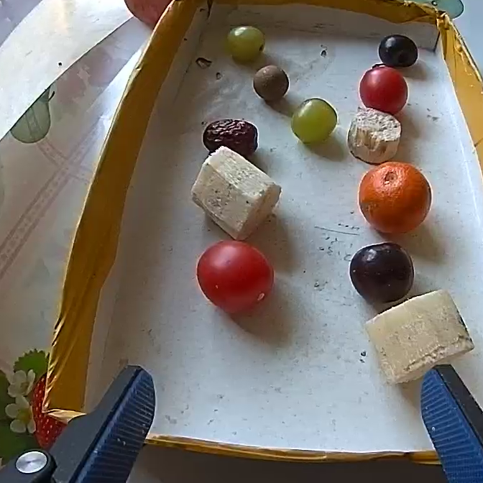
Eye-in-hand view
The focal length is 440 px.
if the fingers only open to 5 centimeters, is the red tomato @ [234, 274] too wide for them? Format: JSON -> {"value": false}
For reaching the red tomato @ [234, 274], does the shallow yellow-rimmed tray @ [286, 381] go up or down in the picture? Format: JSON -> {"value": "up"}
